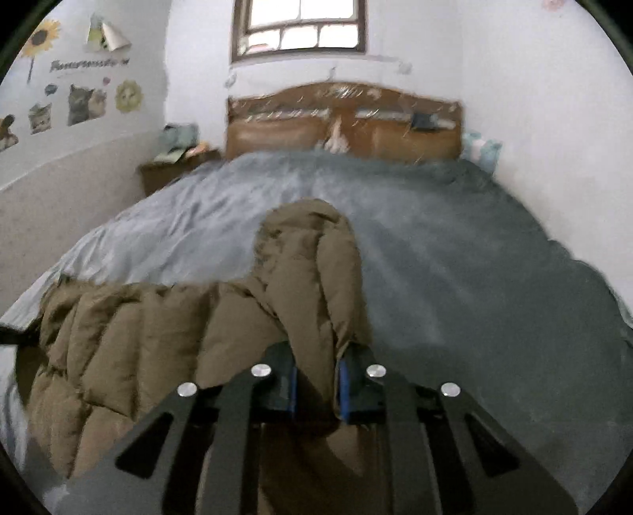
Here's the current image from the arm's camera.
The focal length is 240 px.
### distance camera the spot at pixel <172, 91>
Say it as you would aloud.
one hundred fifty-one centimetres

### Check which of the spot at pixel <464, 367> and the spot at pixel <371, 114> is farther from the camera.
the spot at pixel <371, 114>

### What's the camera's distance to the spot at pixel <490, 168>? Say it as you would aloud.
one hundred eleven centimetres

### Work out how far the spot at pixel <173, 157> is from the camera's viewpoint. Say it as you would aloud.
one hundred fifty-two centimetres

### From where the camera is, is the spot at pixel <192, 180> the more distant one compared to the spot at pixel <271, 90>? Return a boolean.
false

